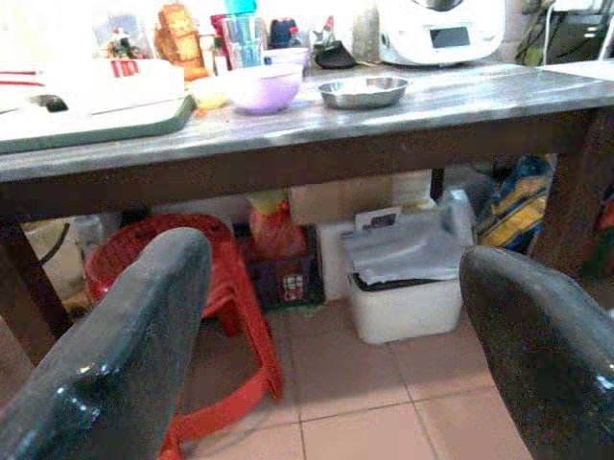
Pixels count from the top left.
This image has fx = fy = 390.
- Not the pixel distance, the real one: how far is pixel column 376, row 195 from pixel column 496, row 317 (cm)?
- Just about 108.3 cm.
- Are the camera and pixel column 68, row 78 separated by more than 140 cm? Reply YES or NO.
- NO
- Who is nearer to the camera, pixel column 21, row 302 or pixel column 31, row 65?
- Pixel column 21, row 302 is in front.
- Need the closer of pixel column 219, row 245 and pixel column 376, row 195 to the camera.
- Pixel column 219, row 245, I think.
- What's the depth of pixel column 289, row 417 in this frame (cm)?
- Pixel column 289, row 417 sits about 94.8 cm away.
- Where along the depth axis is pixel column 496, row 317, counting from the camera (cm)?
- The camera is 8.5 cm from pixel column 496, row 317.
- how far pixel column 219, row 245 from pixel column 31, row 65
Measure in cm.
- That's roughly 75.0 cm.
